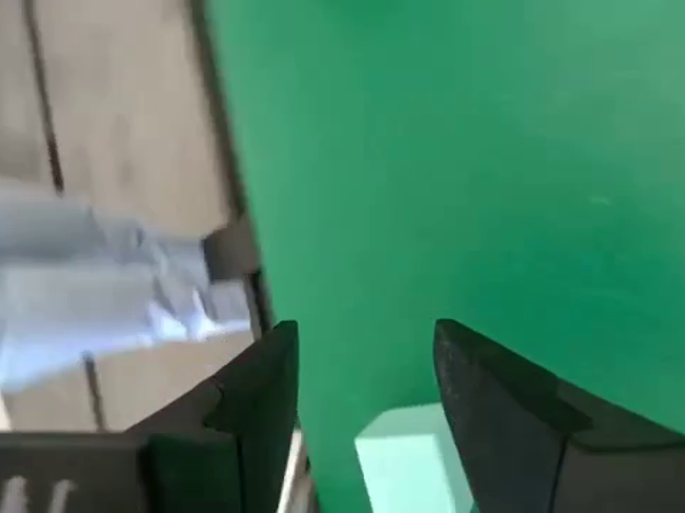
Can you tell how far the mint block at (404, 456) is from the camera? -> About 14.6 cm.
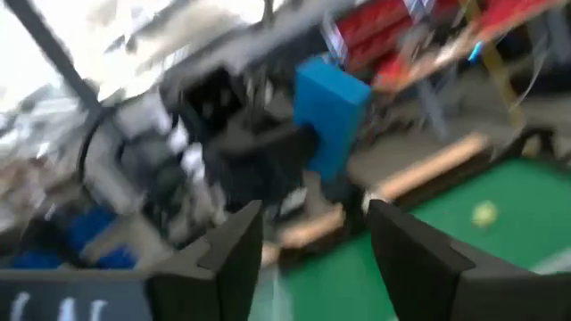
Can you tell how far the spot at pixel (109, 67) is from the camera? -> About 375.3 cm.
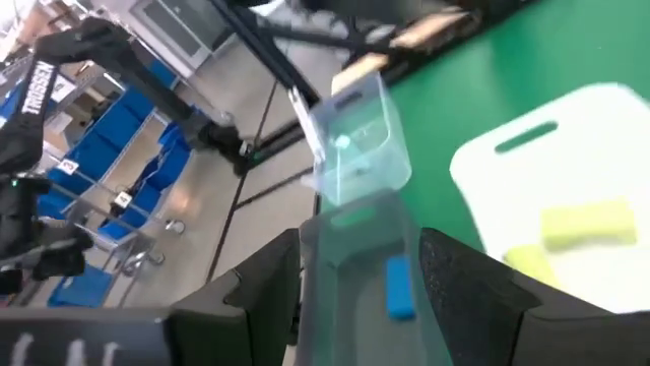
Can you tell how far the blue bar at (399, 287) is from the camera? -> About 34.8 cm.
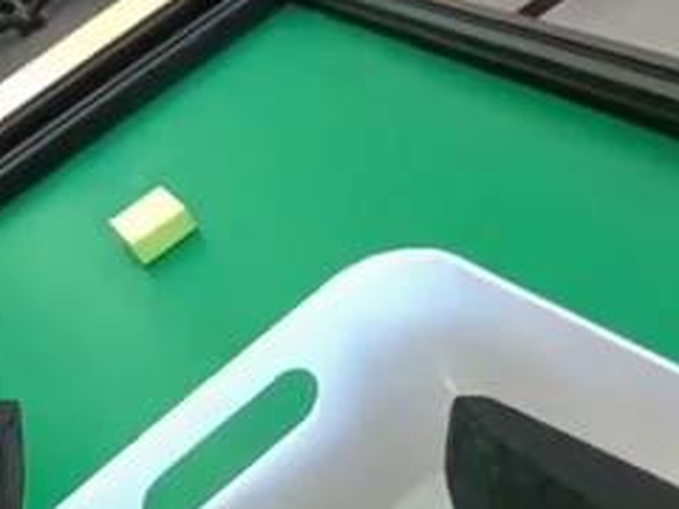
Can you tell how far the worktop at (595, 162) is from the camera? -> About 37.0 cm.
